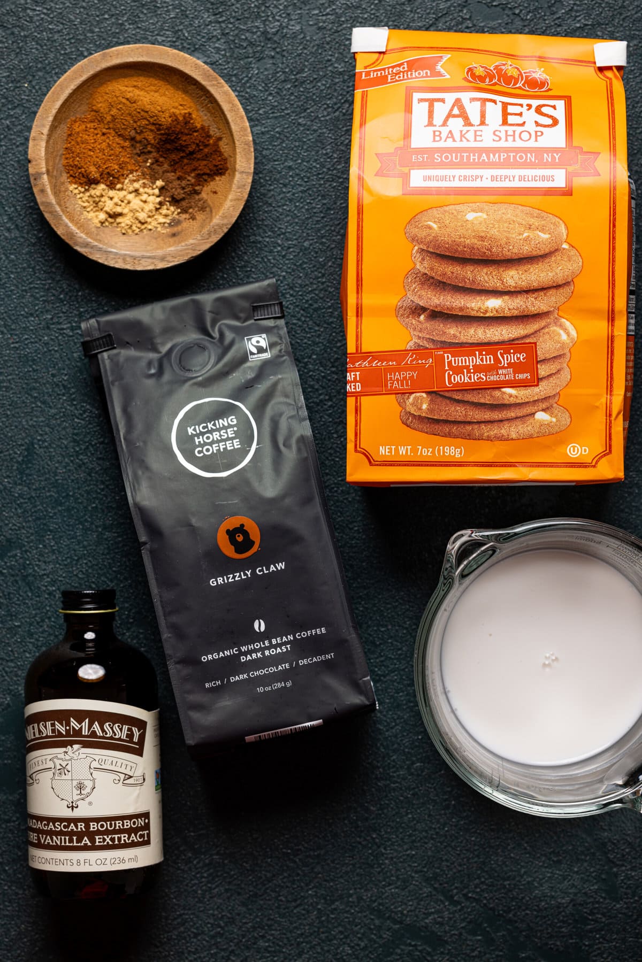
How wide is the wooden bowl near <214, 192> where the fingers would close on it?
11.0 centimetres
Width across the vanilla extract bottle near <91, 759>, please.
6.0 centimetres
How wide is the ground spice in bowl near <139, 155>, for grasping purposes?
7.8 centimetres
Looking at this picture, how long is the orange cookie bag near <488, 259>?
20.2 centimetres
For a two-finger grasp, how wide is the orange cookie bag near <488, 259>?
12.9 centimetres
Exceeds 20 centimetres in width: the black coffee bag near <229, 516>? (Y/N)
N
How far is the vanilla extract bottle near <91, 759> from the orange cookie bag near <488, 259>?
28.8 centimetres
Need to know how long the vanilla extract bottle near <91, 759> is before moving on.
14.0 centimetres
